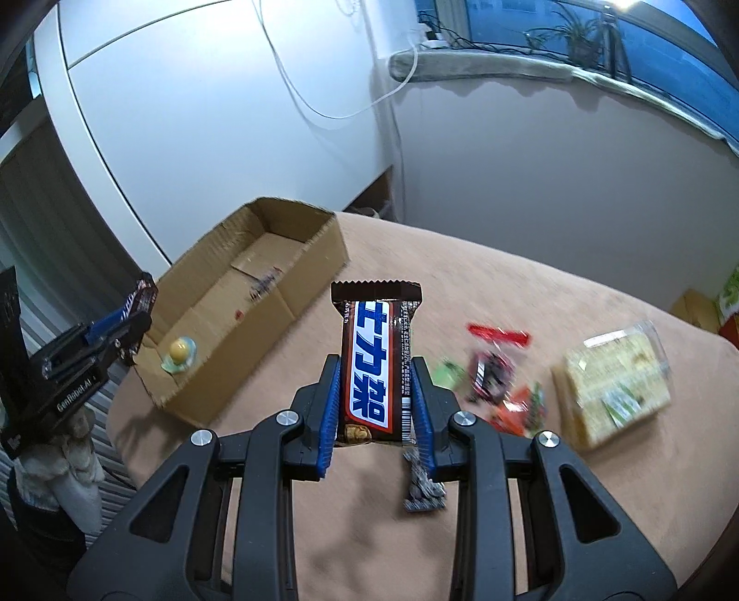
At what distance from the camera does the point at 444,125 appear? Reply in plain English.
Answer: The depth of the point at 444,125 is 23.3 inches.
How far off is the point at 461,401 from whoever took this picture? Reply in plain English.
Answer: The distance from the camera to the point at 461,401 is 7.9 inches.
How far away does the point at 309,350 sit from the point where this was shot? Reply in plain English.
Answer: The point at 309,350 sits 10.2 inches from the camera.
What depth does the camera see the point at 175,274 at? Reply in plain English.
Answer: From the look of it, the point at 175,274 is 11.8 inches from the camera.
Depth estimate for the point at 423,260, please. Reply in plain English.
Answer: The estimated depth of the point at 423,260 from the camera is 12.1 inches.
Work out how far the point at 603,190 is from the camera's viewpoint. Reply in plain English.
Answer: Measured from the camera, the point at 603,190 is 18.0 inches away.
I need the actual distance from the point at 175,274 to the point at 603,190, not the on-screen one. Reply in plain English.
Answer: As the crow flies, the point at 175,274 to the point at 603,190 is 32.4 inches.
